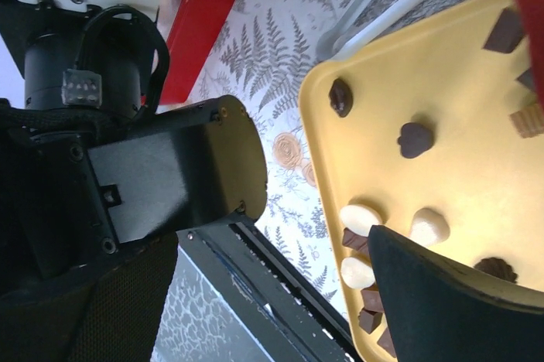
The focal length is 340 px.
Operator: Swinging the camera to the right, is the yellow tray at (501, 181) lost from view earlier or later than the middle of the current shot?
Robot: later
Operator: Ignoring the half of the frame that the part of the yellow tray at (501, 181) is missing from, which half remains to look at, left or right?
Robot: right
